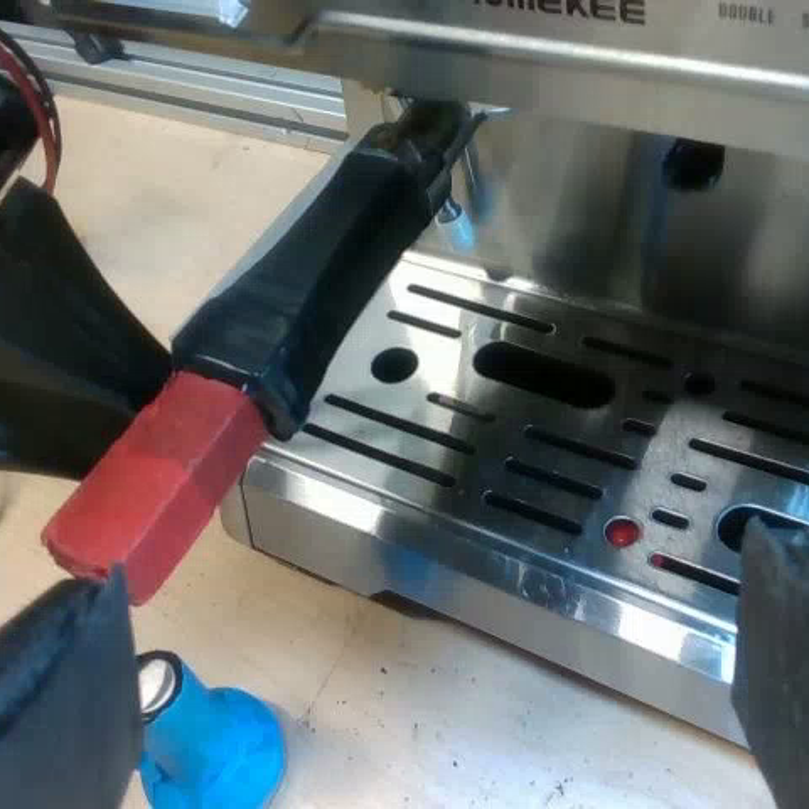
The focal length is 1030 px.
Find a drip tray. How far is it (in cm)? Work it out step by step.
Location: (541, 467)
Endpoints: (542, 655), (670, 330)
Size in pixels = √((670 − 542)² + (655 − 330)²) = 349 px
Physical size ≈ 13.0 cm
Depth = focal length × physical size / size in pixels = 1030 × 13.0 / 349 = 38.4 cm
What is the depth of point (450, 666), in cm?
38.1
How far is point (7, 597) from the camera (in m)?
0.443
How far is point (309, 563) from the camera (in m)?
0.398
